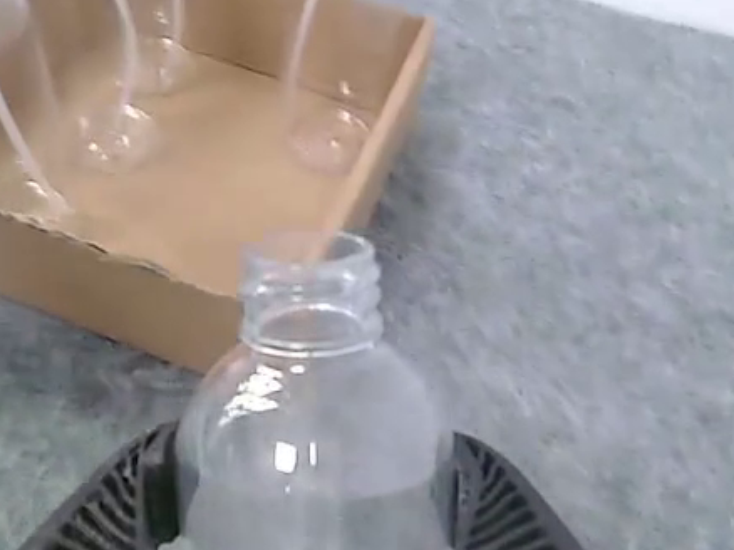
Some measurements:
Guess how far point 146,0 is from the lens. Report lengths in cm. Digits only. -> 33.1
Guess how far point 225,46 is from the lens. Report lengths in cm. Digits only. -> 33.8
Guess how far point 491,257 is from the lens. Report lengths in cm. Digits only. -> 29.7
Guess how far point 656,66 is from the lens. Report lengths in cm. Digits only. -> 39.8
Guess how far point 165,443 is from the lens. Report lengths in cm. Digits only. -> 11.7
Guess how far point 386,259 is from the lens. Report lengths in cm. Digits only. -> 28.9
